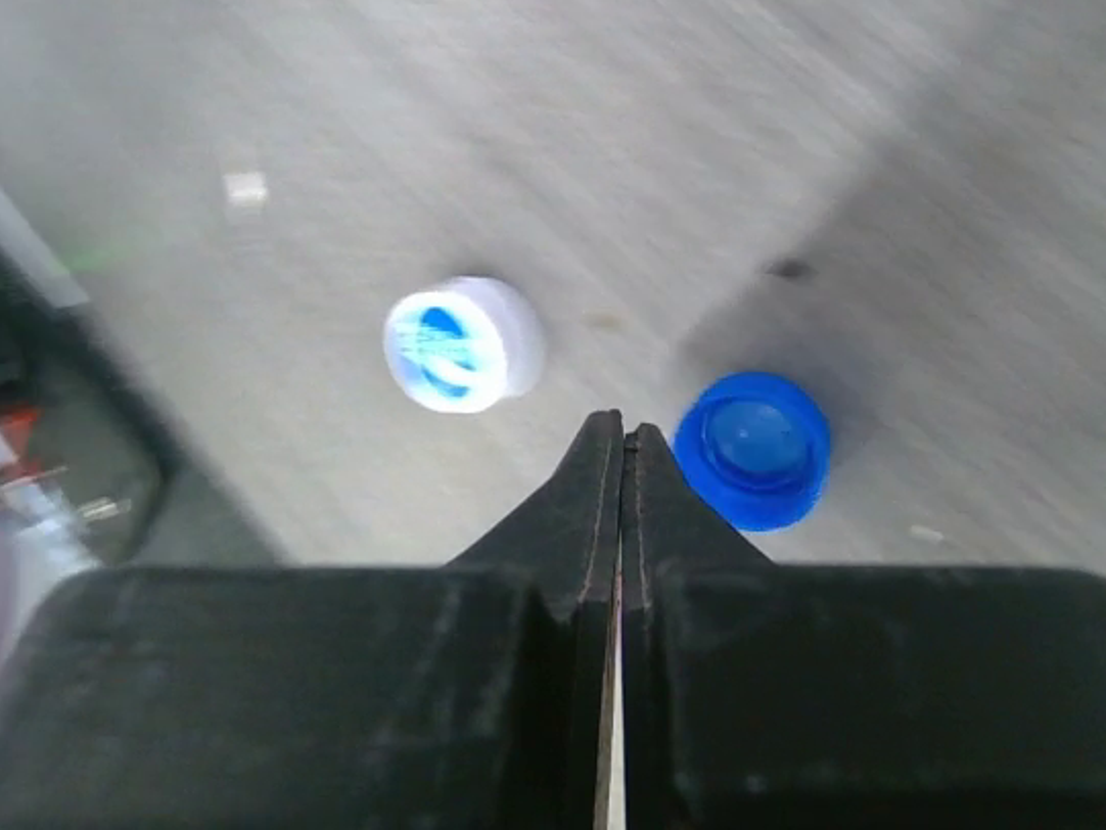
If a line-scan sensor read this frame column by column starting from the left edge, which would it capture first, the white cap at column 463, row 340 or the blue cap at column 753, row 440?
1. the white cap
2. the blue cap
=> 1
To place a cup beside the white cap at column 463, row 340 on the side away from the blue cap at column 753, row 440, should it go left or right of the white cap at column 463, row 340 in the image?
1. right
2. left
=> 2
